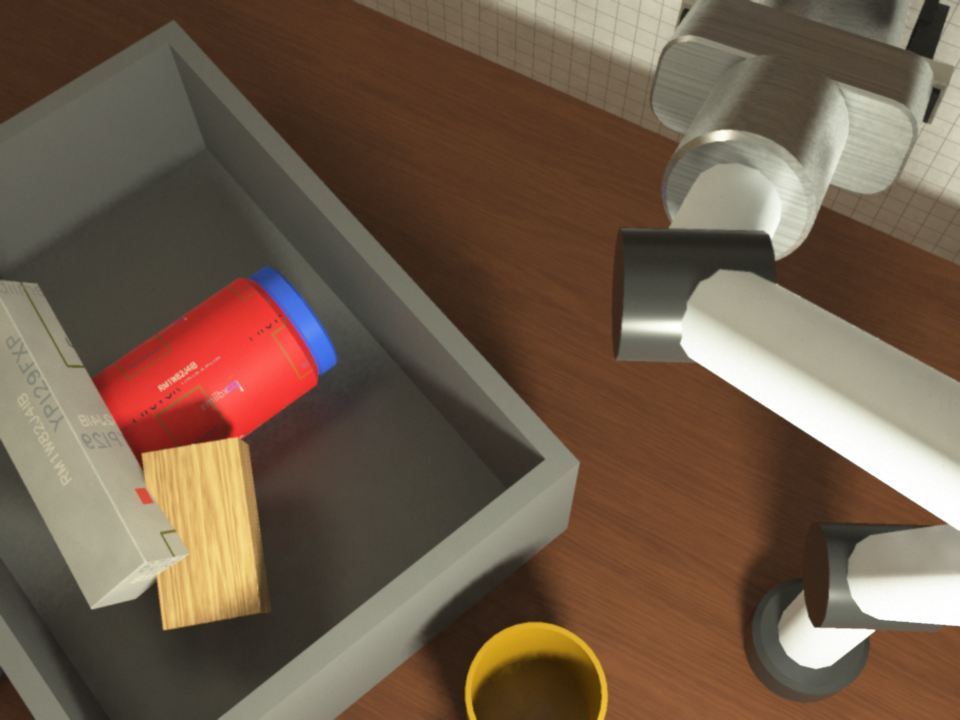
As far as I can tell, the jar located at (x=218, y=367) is 734 mm from the camera.
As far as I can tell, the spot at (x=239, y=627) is 749 mm from the camera.
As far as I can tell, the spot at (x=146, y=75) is 803 mm from the camera.
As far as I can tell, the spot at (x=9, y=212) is 811 mm from the camera.
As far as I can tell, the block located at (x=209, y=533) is 682 mm from the camera.
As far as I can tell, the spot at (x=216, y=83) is 779 mm from the camera.
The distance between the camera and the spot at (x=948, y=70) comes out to 614 mm.
